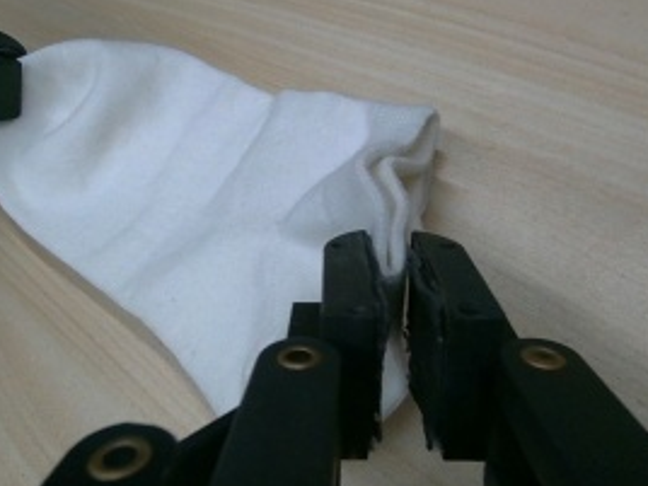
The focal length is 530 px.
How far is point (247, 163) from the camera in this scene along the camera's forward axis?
13.6 cm

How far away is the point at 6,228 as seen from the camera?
0.192m

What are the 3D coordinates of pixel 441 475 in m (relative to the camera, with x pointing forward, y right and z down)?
(0.113, 0.026, 0.051)

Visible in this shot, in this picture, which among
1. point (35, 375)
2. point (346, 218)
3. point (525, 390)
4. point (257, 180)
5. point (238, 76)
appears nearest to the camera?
point (525, 390)

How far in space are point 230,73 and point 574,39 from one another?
112 millimetres

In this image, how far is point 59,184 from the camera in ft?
0.569

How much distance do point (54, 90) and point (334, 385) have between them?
15.9 centimetres

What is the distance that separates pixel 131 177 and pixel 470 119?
0.106 m

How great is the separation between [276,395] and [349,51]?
0.458ft

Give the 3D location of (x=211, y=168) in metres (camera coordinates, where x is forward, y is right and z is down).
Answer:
(0.153, -0.032, -0.022)

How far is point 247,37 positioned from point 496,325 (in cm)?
16.0

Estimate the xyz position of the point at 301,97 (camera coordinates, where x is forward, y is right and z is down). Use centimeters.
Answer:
(13.2, -0.6, -3.6)

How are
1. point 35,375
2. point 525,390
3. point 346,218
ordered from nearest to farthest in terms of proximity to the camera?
point 525,390
point 346,218
point 35,375

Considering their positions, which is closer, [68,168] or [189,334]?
[189,334]

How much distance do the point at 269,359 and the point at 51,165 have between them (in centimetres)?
13.9

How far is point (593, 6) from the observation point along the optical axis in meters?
0.150

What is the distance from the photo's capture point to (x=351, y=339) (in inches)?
2.87

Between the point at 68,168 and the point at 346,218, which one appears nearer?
the point at 346,218

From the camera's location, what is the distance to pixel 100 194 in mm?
171

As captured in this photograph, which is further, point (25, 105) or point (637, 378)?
point (25, 105)

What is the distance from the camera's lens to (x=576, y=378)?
0.062 metres

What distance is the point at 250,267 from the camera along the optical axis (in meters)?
0.109

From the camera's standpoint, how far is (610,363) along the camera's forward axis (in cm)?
11.1
